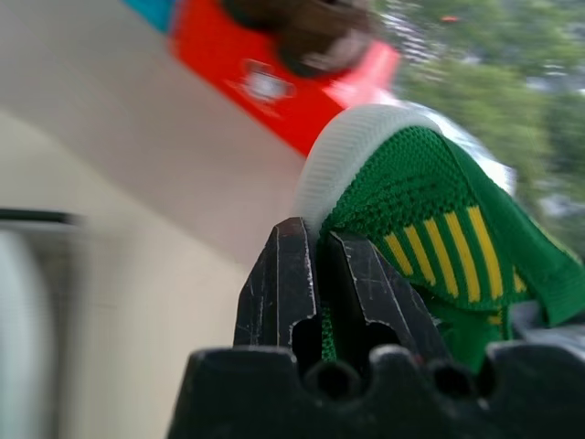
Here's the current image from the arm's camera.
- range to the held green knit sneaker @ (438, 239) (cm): 11.3
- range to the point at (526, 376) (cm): 5.6
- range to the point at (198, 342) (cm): 24.7
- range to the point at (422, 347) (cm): 6.2
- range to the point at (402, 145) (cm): 10.2
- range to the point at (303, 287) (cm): 6.7
